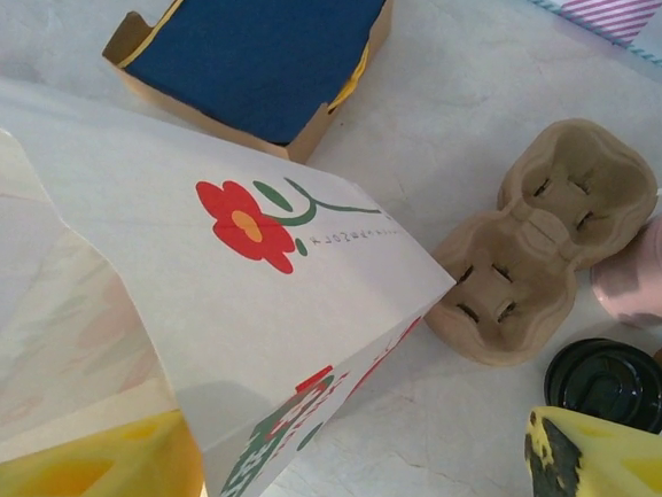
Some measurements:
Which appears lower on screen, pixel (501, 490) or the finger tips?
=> pixel (501, 490)
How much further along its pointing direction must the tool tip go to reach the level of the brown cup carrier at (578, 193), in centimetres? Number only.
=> 31.6
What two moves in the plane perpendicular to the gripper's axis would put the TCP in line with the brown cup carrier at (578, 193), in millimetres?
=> right by 192, then down by 49
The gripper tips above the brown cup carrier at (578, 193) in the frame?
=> no
